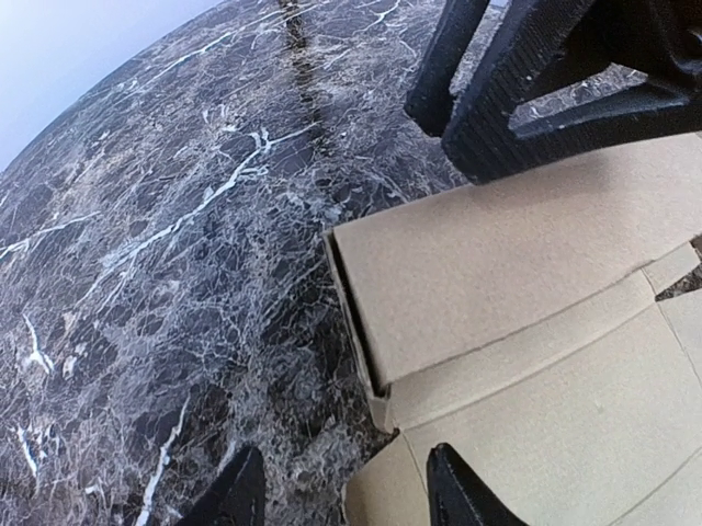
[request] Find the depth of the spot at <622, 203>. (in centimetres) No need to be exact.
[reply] about 10cm
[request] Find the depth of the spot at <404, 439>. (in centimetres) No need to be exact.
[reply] about 16cm
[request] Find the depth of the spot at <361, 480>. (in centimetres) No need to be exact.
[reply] about 15cm
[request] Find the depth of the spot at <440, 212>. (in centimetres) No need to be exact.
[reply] about 11cm
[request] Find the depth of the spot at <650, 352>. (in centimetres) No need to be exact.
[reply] about 16cm
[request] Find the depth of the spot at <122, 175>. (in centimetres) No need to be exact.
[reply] about 29cm
